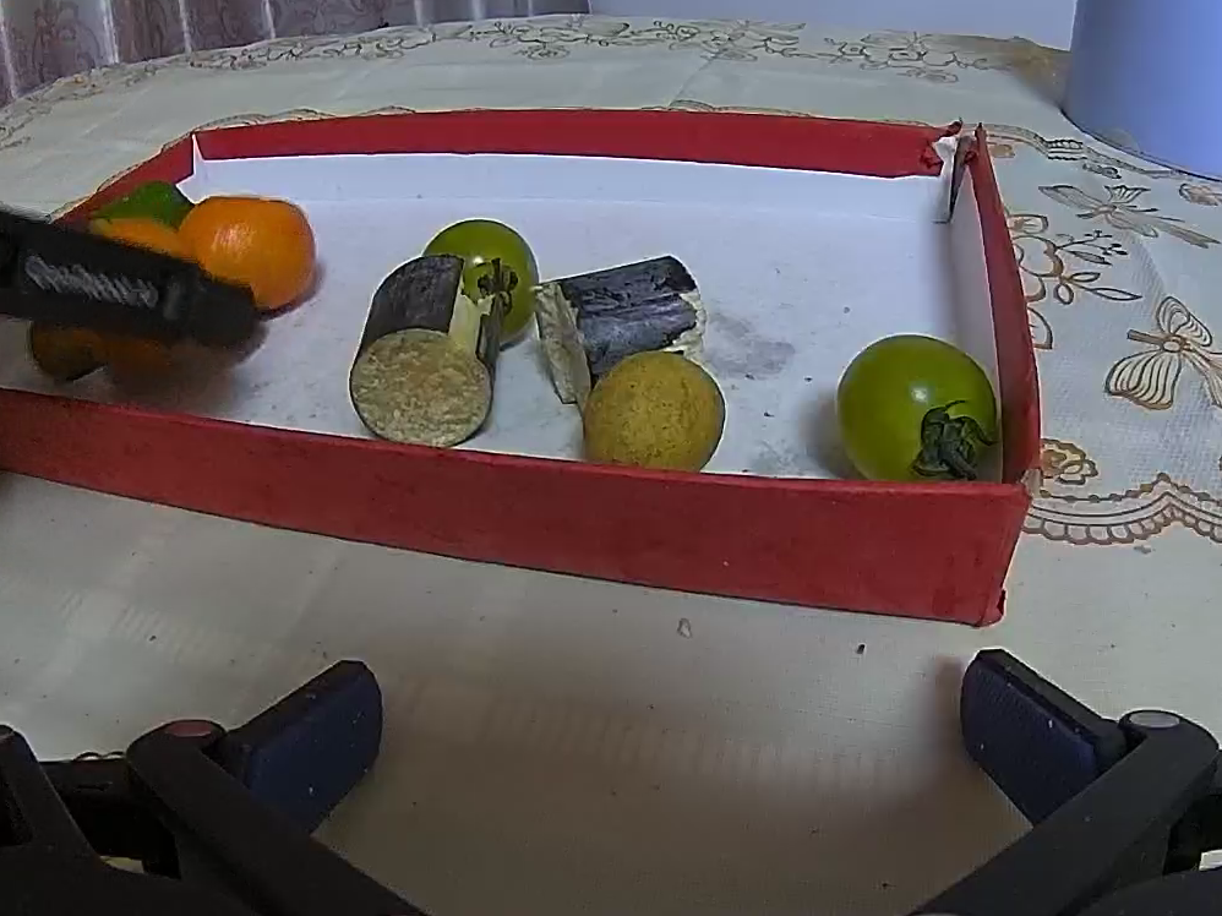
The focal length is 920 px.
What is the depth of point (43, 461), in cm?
19.7
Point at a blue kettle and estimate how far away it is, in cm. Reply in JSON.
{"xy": [1215, 59], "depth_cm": 35.1}
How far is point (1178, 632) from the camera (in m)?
0.162
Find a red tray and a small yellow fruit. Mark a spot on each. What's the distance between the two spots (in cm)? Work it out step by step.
Red tray: pixel (928, 551), depth ≈ 15.6 cm
Small yellow fruit: pixel (656, 407), depth ≈ 18.5 cm
Offset in the image plane ≈ 5.5 cm
Depth offset = 18.5 - 15.6 = 2.9 cm
Distance = √(offset in the image plane² + depth offset²) = √(5.5² + 2.9²) = 6.2 cm
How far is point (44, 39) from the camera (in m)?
0.767
